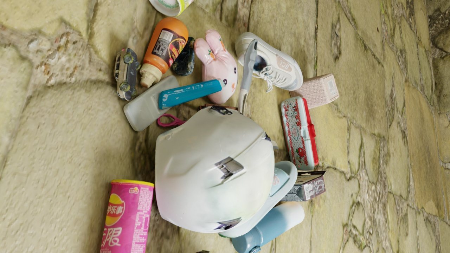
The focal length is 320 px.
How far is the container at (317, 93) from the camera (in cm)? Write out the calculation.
Edges: (290, 96), (335, 82)
Physical size across the line of sight ≈ 14.1 cm
Size in pixels = sqrt((335 - 290)^2 + (96 - 82)^2) = 47 px
Depth = focal length * physical size / size in pixels = 320 * 14.1 / 47 = 96.0 cm
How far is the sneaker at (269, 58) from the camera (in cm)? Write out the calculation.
Edges: (241, 34), (294, 90)
Physical size across the line of sight ≈ 20.3 cm
Size in pixels = sqrt((294 - 241)^2 + (90 - 34)^2) = 77 px
Depth = focal length * physical size / size in pixels = 320 * 20.3 / 77 = 84.4 cm
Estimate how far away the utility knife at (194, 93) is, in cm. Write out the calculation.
Edges: (158, 101), (223, 84)
Physical size across the line of sight ≈ 13.4 cm
Size in pixels = sqrt((223 - 158)^2 + (101 - 84)^2) = 67 px
Depth = focal length * physical size / size in pixels = 320 * 13.4 / 67 = 64.0 cm
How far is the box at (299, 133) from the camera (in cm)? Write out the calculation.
Edges: (292, 97), (307, 170)
Physical size across the line of sight ≈ 20.7 cm
Size in pixels = sqrt((307 - 292)^2 + (170 - 97)^2) = 75 px
Depth = focal length * physical size / size in pixels = 320 * 20.7 / 75 = 88.3 cm
